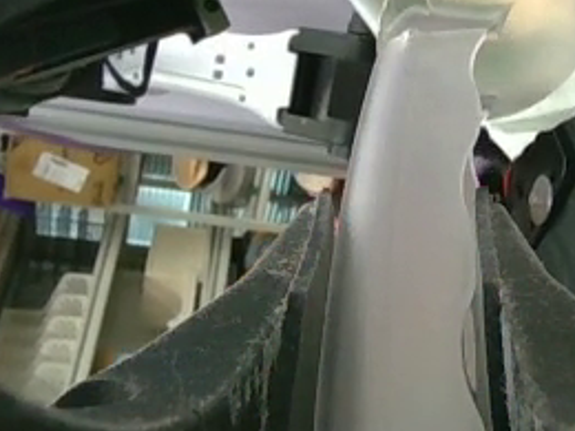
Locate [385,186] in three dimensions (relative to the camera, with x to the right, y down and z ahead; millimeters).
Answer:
(15, -4, 132)

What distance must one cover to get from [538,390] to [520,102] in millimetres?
114

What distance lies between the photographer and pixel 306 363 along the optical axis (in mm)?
104

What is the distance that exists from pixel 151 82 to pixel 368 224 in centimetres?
51.8

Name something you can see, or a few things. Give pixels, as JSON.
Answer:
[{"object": "clear plastic scoop", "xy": [396, 299]}]

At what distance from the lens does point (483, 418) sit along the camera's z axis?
102mm

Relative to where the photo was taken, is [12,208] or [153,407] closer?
[153,407]

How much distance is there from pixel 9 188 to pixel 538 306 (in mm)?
2608

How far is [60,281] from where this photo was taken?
9.342ft

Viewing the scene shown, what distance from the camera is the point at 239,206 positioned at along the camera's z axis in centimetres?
278.1

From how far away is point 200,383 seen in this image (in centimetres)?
8.0

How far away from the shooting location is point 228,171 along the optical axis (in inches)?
103.06

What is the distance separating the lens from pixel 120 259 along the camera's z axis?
294.1 centimetres

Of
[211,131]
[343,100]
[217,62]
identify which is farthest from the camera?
[211,131]

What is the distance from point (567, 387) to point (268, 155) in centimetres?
77.8

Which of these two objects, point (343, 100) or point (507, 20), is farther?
point (343, 100)

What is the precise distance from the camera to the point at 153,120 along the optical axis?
0.82 metres

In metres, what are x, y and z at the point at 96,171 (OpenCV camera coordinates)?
(-0.518, -0.130, 2.540)
